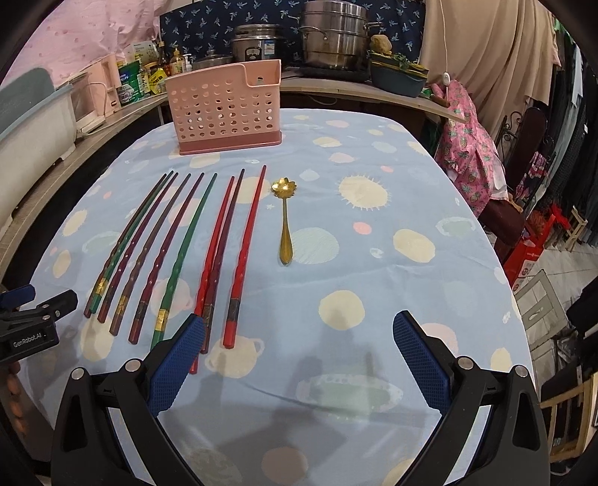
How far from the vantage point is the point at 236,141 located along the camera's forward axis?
0.34 m

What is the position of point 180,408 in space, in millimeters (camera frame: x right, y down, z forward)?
(-87, 113, 121)

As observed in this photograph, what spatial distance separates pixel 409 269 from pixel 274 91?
311mm

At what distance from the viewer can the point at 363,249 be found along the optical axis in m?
0.21

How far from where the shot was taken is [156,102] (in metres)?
0.50

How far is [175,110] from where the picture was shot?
0.947ft

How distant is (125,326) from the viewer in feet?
0.51

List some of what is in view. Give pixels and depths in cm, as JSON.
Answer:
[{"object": "pink utensil holder", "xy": [224, 108], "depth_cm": 29.8}, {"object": "gold spoon", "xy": [285, 221], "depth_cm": 23.9}]

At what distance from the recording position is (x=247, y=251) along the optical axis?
0.21 metres

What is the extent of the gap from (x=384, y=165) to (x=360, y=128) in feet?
0.53

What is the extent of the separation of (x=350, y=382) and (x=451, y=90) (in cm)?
123.7

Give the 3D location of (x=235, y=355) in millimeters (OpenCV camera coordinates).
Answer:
(-48, 76, 153)

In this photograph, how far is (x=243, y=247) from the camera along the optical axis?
0.695 ft

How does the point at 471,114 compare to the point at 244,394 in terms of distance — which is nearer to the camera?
the point at 244,394

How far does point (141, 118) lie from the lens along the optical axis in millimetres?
527

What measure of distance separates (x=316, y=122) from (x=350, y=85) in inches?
17.31

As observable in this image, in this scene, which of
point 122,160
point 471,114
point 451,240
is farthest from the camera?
point 471,114

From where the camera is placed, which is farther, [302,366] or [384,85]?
[384,85]
